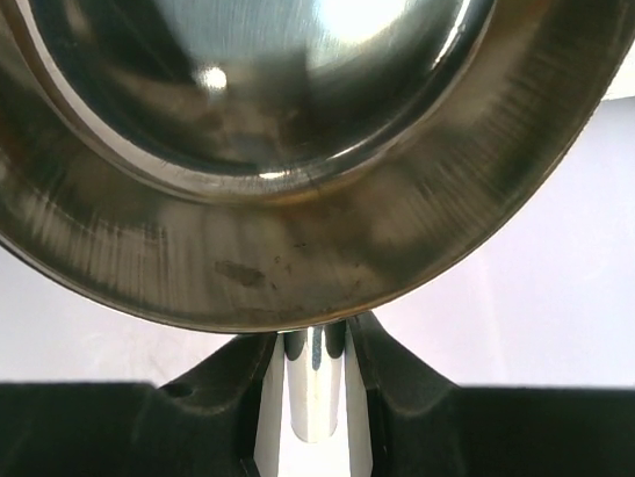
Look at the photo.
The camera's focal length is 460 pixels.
How far off is point (382, 339) from whoever took this picture? Give it in mm. Tell me briefly.
Answer: Point (382, 339) appears at a camera distance of 100 millimeters.
In three-dimensional space, how far apart are point (310, 67) and point (495, 118)? Give it in mm. Tell me briefly.
Answer: The segment joining point (310, 67) and point (495, 118) has a length of 49 millimeters.
Estimate the camera's range to point (399, 11). Give it in mm. Tell me briefly.
Answer: The z-distance from the camera to point (399, 11) is 114 millimeters.
